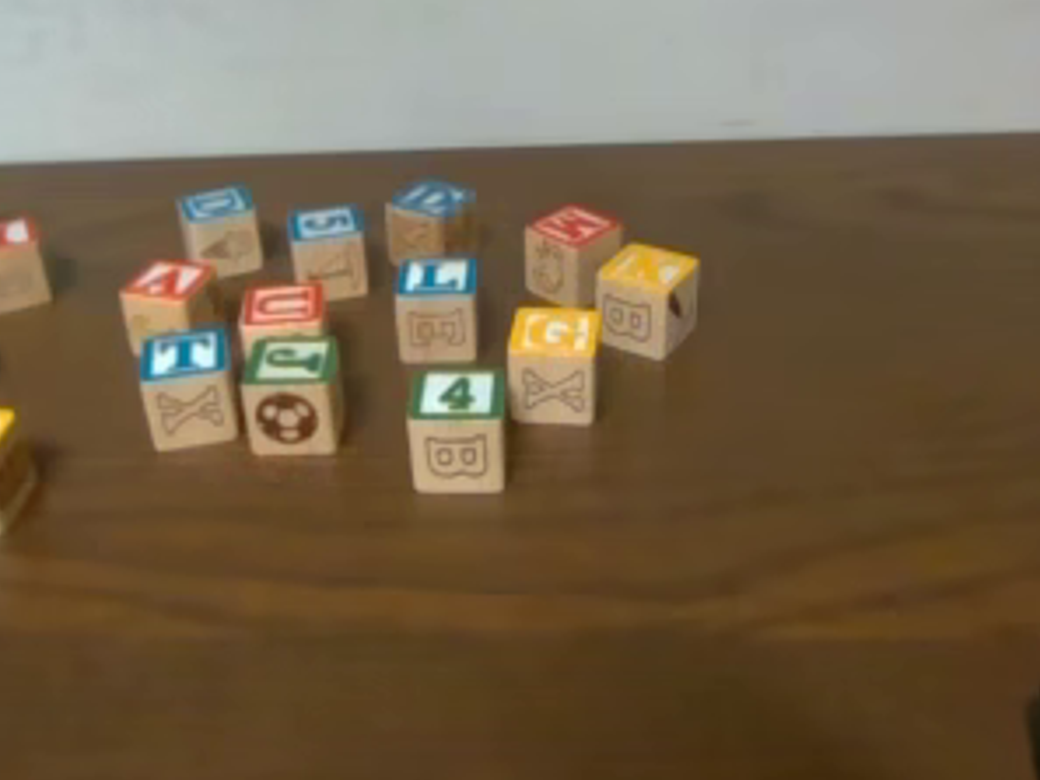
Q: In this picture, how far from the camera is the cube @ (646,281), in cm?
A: Around 43 cm
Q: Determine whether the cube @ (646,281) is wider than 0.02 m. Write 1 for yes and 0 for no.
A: 1
